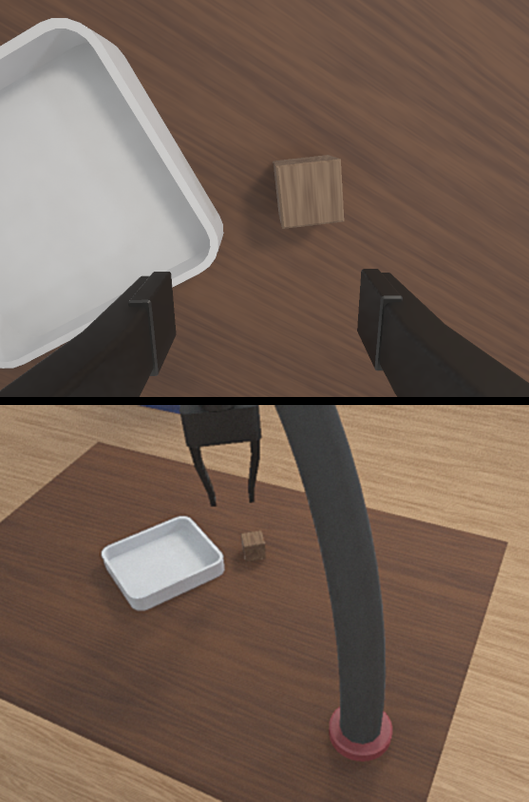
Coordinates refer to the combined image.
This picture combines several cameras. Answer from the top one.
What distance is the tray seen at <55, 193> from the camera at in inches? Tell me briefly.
9.0 inches, roughly.
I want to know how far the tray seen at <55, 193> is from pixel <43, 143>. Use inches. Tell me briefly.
Somewhere around 1.3 inches.
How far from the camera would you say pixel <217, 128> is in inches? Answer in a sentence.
Its depth is about 8.8 inches.
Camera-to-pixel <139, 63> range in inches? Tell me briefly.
8.5 inches, roughly.
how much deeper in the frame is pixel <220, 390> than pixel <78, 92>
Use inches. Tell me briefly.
About 2.0 inches further away.
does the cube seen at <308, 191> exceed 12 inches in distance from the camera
nope
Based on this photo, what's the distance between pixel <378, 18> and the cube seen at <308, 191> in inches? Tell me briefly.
About 5.0 inches.
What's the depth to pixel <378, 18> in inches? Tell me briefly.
8.3 inches from the camera.
